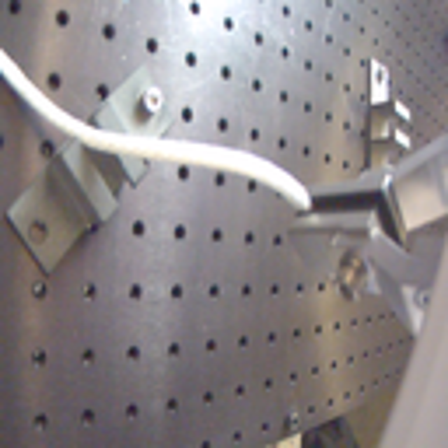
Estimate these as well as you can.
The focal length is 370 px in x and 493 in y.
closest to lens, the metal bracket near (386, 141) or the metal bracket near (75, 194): the metal bracket near (75, 194)
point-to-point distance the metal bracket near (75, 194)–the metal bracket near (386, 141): 256 millimetres
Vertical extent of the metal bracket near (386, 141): 31 millimetres
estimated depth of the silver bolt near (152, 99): 184 millimetres
